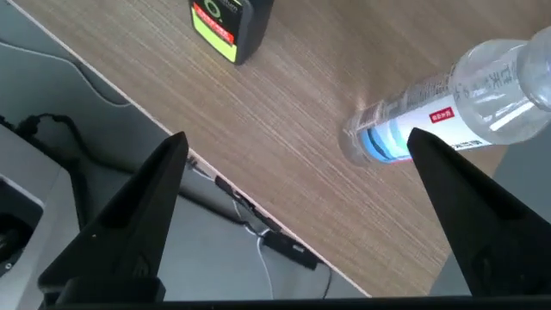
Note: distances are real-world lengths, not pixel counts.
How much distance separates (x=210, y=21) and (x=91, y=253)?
23.0 centimetres

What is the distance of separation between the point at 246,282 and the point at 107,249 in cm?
97.7

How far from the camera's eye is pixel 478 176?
0.090m

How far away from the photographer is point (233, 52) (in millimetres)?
267

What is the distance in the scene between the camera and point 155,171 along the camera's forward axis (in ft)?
0.329

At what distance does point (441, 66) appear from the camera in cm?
33.0

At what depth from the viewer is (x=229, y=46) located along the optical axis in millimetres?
263

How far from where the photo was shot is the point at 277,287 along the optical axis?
0.967m

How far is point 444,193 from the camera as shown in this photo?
10.0cm

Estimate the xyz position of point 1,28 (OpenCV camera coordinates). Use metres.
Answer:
(-0.752, -0.336, 0.761)

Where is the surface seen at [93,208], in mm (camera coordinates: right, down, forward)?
(-547, 171, 830)

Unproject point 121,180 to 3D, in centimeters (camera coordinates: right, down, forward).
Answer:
(-47.6, 8.8, 85.9)

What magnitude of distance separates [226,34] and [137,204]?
20.4cm

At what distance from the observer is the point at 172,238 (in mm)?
925

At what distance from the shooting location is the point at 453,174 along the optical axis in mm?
95

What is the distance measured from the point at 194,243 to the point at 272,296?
0.335 metres
